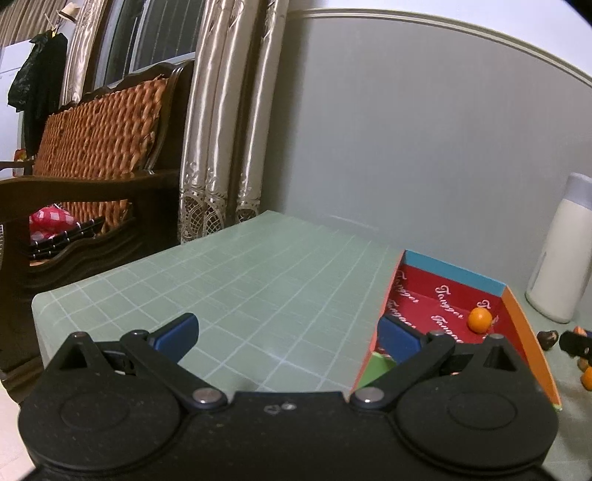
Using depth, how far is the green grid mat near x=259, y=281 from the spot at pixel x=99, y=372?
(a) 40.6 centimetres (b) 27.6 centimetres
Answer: b
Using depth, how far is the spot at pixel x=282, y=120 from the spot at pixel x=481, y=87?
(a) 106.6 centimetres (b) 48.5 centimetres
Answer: b
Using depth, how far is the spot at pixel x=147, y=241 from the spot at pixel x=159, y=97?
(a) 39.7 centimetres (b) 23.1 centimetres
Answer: a
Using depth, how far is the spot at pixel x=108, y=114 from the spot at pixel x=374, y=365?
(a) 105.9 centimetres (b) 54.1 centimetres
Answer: a
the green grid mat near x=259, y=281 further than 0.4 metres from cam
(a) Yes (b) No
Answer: b
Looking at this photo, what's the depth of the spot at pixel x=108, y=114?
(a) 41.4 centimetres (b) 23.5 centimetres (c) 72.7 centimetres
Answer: c
